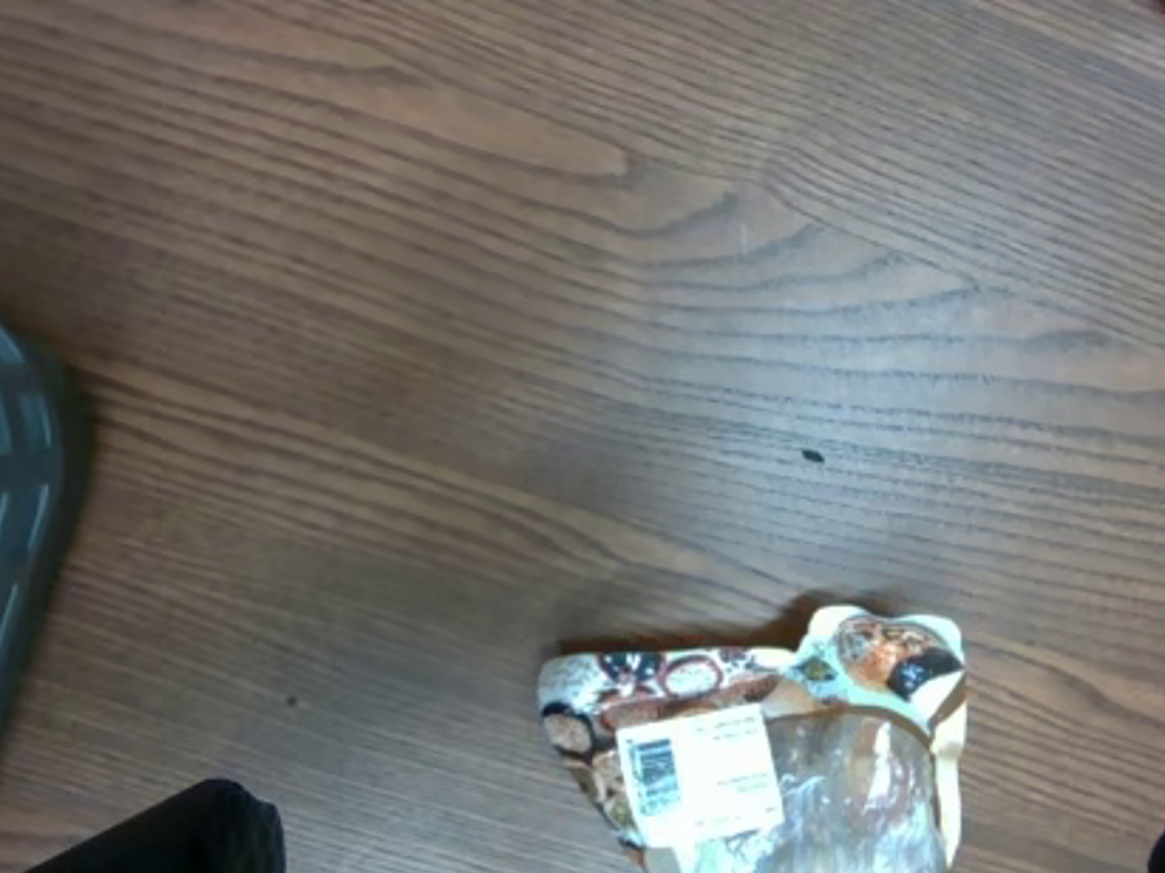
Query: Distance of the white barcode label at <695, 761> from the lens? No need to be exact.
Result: I'd say 31 centimeters.
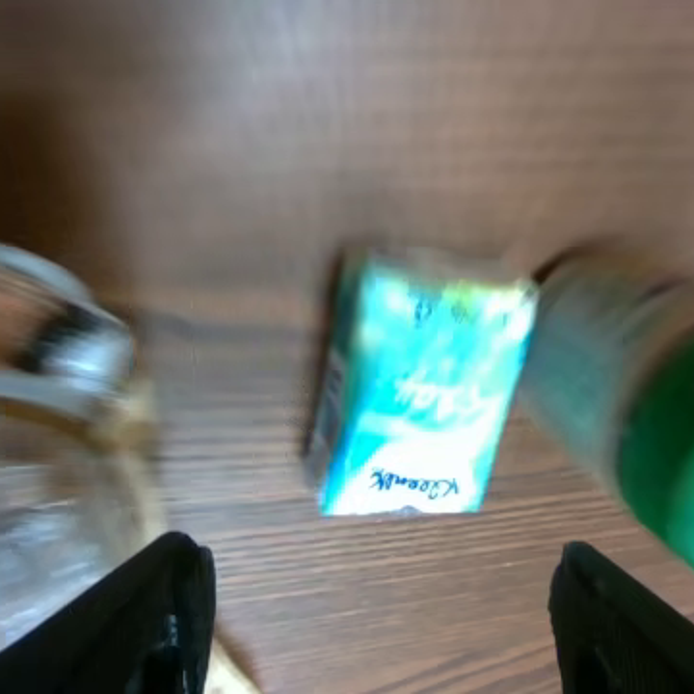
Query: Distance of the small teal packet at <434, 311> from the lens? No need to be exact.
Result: I'd say 16 centimeters.
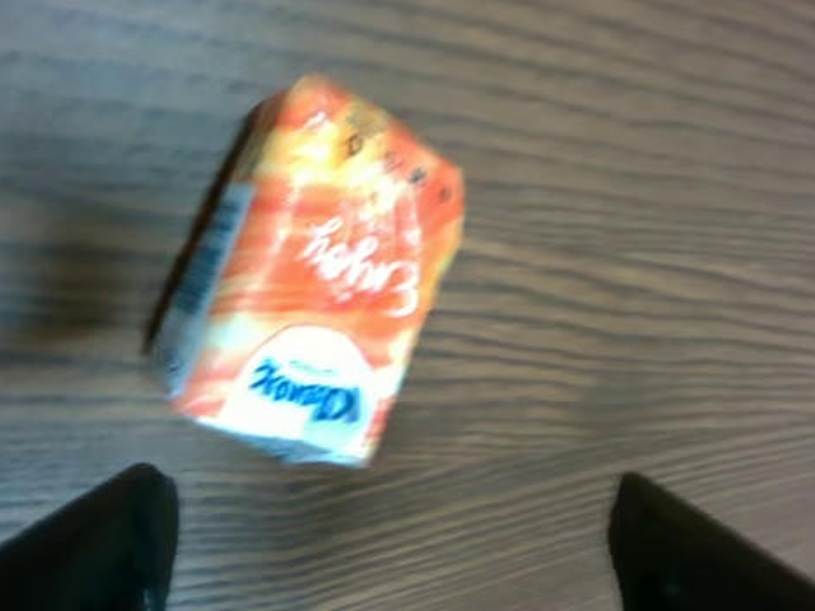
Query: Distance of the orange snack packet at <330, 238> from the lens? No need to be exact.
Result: I'd say 12 centimeters.
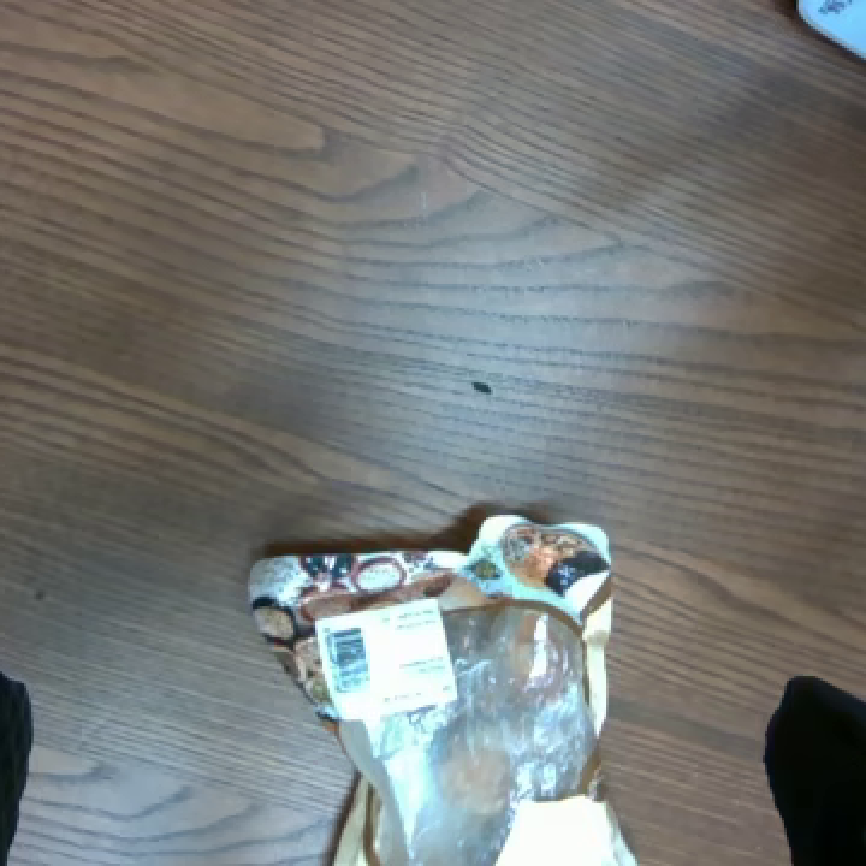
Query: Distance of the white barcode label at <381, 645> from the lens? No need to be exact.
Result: I'd say 31 centimeters.
